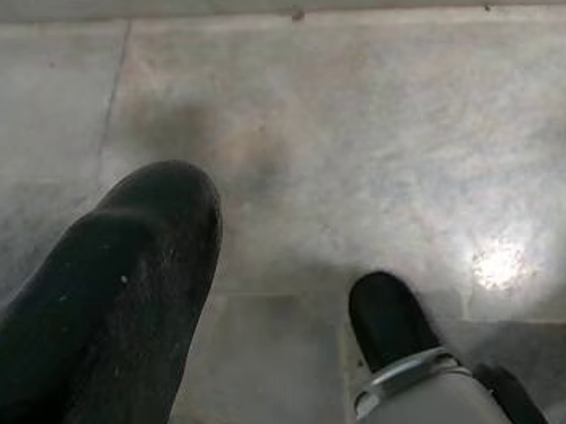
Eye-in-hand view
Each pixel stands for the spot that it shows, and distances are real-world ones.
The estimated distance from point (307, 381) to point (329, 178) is 202 millimetres.
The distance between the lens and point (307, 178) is 676 millimetres.
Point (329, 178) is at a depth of 672 millimetres.
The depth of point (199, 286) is 96 millimetres.
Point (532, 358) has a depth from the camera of 638 millimetres.
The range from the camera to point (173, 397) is 92 millimetres.
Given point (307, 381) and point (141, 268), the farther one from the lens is point (307, 381).
